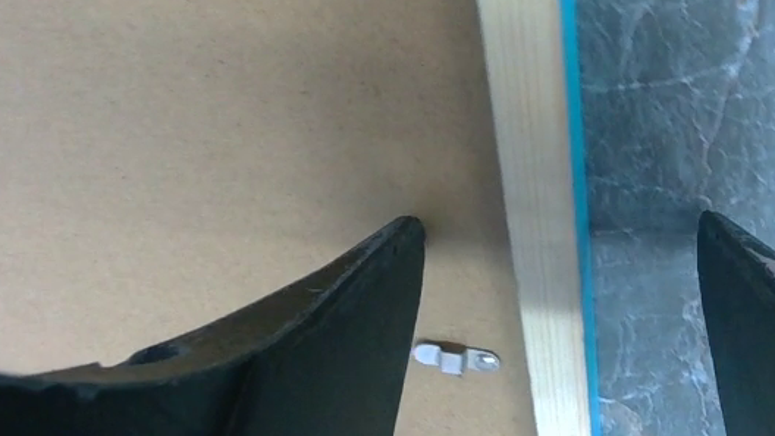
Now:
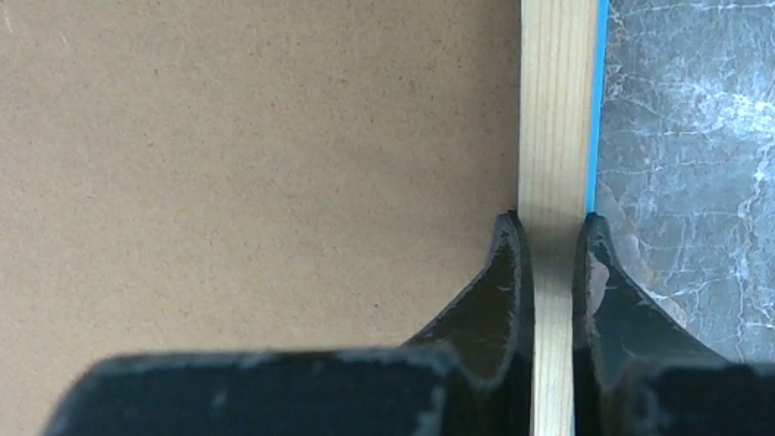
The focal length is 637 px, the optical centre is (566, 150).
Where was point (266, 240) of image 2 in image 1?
hidden
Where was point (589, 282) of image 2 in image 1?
on the gripper
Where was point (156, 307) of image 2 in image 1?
out of view
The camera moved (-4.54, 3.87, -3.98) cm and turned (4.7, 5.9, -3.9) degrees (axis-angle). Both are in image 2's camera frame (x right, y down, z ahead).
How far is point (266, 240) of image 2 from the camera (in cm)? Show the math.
In image 1: hidden, so can't triangulate
Depth ~ 17.7 cm
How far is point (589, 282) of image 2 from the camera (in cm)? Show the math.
In image 1: it moves with the camera, so can't triangulate
Depth ~ 10.1 cm
